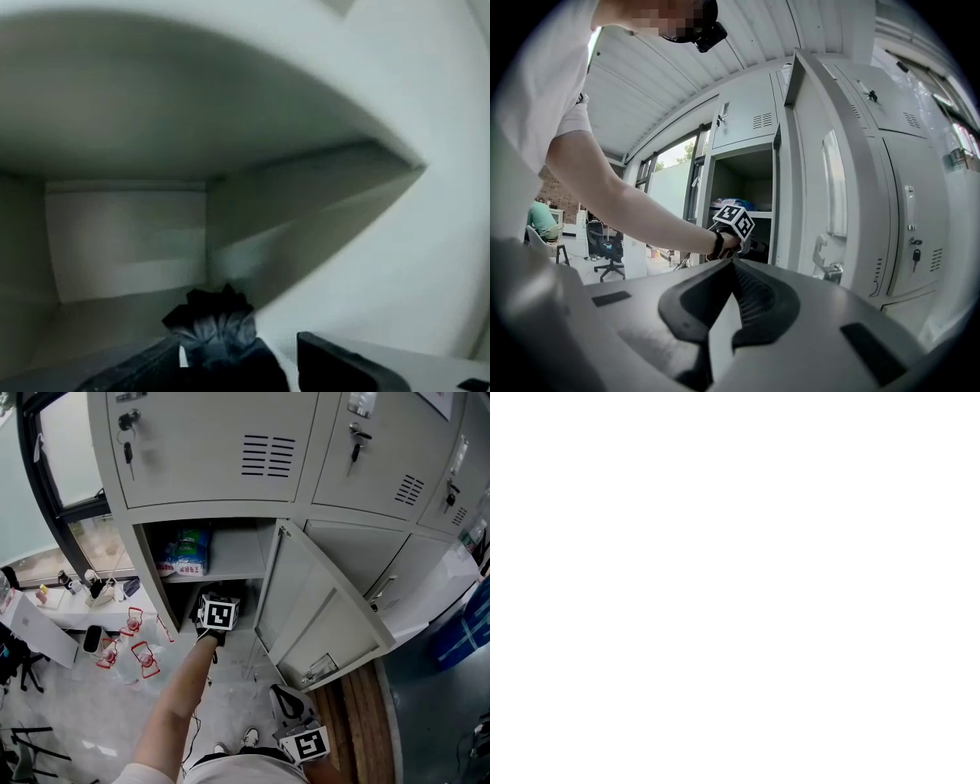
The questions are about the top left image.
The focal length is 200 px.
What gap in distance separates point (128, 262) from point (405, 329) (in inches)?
14.94

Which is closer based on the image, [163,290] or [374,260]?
[374,260]

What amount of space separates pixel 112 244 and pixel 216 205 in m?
0.192

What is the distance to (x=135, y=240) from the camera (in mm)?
309

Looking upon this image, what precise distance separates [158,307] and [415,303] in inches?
13.43

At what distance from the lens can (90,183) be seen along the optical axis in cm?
26.6

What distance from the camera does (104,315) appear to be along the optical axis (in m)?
0.231

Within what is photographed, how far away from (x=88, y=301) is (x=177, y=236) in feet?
0.674

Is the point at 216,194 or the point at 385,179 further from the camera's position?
the point at 216,194

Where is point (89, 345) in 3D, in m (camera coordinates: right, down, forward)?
(-0.207, 0.185, 0.166)

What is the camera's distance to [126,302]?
0.277 metres

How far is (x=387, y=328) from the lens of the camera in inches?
3.61

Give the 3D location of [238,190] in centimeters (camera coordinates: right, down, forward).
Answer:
(-0.8, -0.8, 26.0)

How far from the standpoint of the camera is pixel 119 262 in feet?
0.966

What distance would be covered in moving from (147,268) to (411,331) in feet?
1.219

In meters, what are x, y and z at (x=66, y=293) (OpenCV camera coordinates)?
(-0.314, 0.152, 0.239)

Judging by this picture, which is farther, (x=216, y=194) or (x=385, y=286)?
(x=216, y=194)

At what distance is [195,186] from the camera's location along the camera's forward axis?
0.353 m

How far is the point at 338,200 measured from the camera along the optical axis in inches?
5.29

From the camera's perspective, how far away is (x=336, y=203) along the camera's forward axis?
0.443 feet

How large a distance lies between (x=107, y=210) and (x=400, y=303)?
383 millimetres
